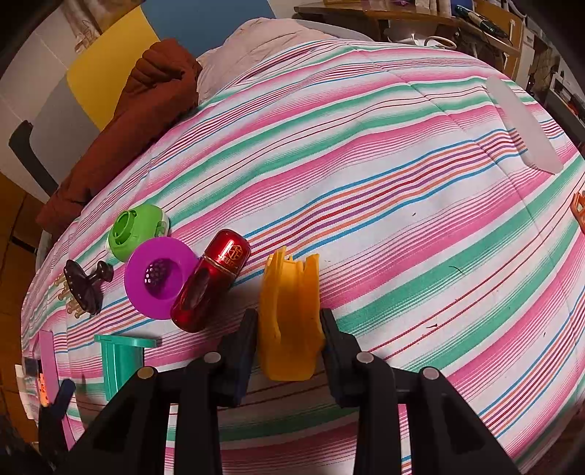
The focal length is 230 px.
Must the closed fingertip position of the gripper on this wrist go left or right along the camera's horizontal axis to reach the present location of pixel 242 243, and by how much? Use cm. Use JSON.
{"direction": "left", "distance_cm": 3.0}

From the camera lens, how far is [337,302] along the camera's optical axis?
0.126 metres

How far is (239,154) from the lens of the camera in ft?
0.631

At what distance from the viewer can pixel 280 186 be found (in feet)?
0.546

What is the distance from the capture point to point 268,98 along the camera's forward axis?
0.217m

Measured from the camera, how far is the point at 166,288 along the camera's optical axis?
5.62 inches

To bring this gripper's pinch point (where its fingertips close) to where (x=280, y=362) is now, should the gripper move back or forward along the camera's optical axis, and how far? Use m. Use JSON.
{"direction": "back", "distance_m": 0.028}

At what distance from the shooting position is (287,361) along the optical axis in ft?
0.333

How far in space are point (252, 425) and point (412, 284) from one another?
129 millimetres

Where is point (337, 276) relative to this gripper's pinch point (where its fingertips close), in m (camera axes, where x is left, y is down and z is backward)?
(-0.028, -0.024, -0.002)

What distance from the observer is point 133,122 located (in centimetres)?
21.4

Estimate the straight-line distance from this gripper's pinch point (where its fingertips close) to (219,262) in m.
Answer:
0.053

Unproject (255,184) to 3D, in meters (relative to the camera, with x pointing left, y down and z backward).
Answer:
(0.026, -0.056, -0.173)

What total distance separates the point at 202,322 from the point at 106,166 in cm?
30.8

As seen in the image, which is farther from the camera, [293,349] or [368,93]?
[368,93]

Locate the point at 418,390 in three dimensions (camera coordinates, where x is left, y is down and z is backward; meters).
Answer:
(-0.048, 0.049, -0.061)

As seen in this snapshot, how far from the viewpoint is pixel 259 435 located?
0.105 metres

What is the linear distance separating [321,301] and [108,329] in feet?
0.703

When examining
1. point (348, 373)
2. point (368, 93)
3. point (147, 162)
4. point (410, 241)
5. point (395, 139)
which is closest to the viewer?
point (348, 373)

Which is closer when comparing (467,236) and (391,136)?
(467,236)

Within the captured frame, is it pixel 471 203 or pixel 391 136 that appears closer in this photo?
pixel 471 203

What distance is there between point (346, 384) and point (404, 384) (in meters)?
0.023

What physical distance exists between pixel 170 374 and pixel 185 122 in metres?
0.305

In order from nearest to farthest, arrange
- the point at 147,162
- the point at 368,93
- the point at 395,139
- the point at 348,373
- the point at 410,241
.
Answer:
the point at 348,373, the point at 410,241, the point at 395,139, the point at 368,93, the point at 147,162

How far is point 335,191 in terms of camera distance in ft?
0.496

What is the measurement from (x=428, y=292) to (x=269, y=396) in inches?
4.40

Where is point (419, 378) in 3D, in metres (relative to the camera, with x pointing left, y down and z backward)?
(-0.050, 0.046, -0.065)
